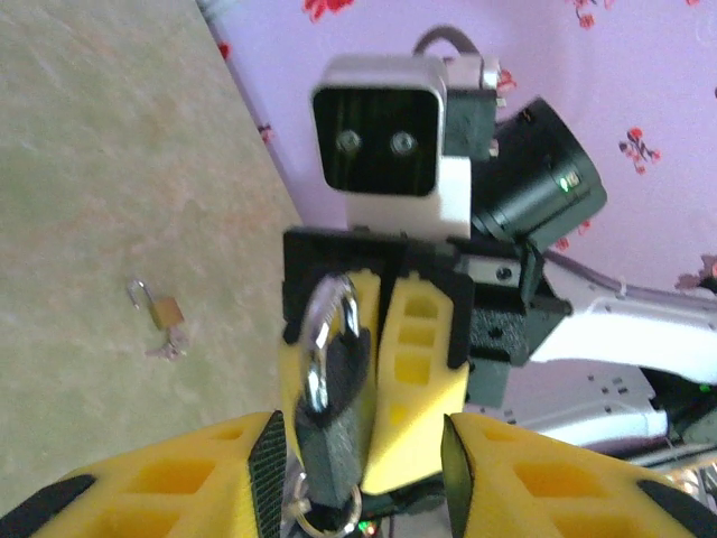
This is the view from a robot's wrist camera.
Q: Between the surface at <93, 52> and the surface at <170, 363>, how far is it?
A: 34 cm
Q: What is the direct line distance between the surface at <664, 102> and the surface at <555, 77>?
A: 16 cm
Q: Estimate depth: the surface at <545, 485>.
A: 7 cm
Q: Tell me the distance between the camera and the surface at <170, 363>.
A: 37 cm
